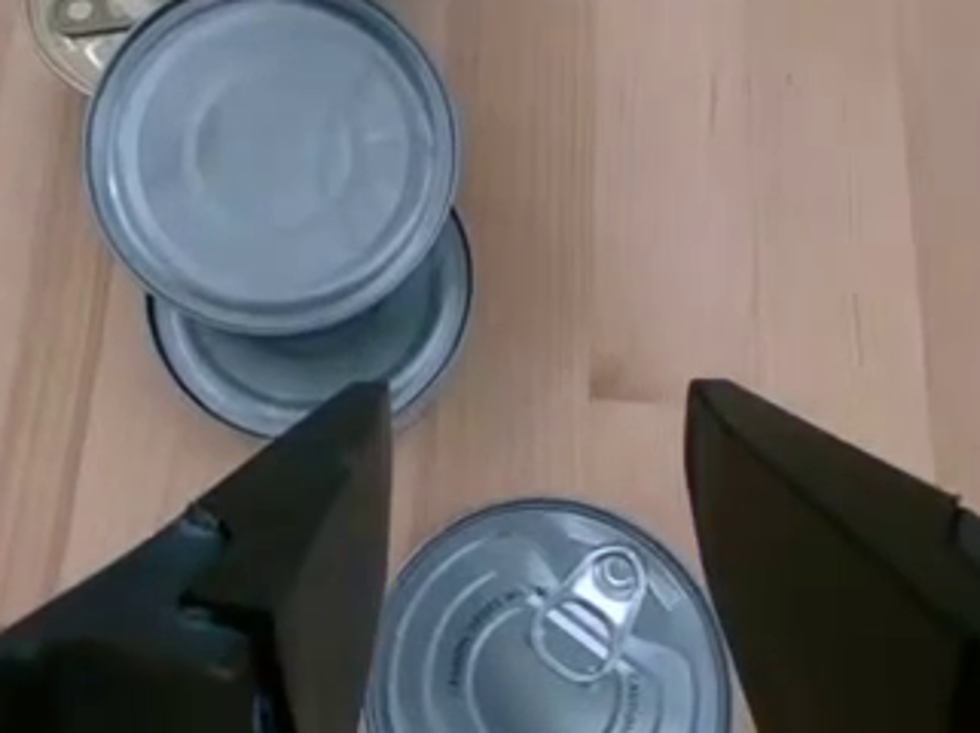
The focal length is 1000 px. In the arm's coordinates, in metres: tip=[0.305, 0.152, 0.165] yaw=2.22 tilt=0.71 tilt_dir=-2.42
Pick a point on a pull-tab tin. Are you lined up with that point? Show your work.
Pull-tab tin: pixel (544, 642)
Where the gripper would land, going straight down: (517, 524)
Offset right in the image ≈ 0.005 m
Offset up in the image ≈ -0.028 m
Image right, in the arm's axes = (cos(yaw), sin(yaw)) = (cos(2.22), sin(2.22)) = (-0.605, 0.797)
Image up, in the arm's axes = (-sin(yaw), cos(yaw)) = (-0.797, -0.605)
Move = offset right × image right + offset up × image up = 0.005 × (-0.605, 0.797) + (-0.028) × (-0.797, -0.605) = (0.019, 0.021) m
Target = tip + move = (0.305, 0.152) + (0.019, 0.021) = (0.324, 0.173) m
Distance to move = √(0.019² + 0.021²) = 0.028 m
Lined up (within 0.02 m)? 0.028 ≥ 0.02, so no
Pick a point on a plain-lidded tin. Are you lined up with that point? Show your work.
Plain-lidded tin: pixel (276, 145)
Where the gripper would land, going straight down: (517, 524)
Offset right in the image ≈ -0.054 m
Offset up in the image ≈ 0.081 m
Image right, in the arm's axes = (cos(yaw), sin(yaw)) = (cos(2.22), sin(2.22)) = (-0.605, 0.797)
Image up, in the arm's axes = (-sin(yaw), cos(yaw)) = (-0.797, -0.605)
Move = offset right × image right + offset up × image up = -0.054 × (-0.605, 0.797) + 0.081 × (-0.797, -0.605) = (-0.032, -0.092) m
Target = tip + move = (0.305, 0.152) + (-0.032, -0.092) = (0.273, 0.060) m
Distance to move = √((-0.032)² + (-0.092)²) = 0.097 m
Lined up (within 0.02 m)? 0.097 ≥ 0.02, so no
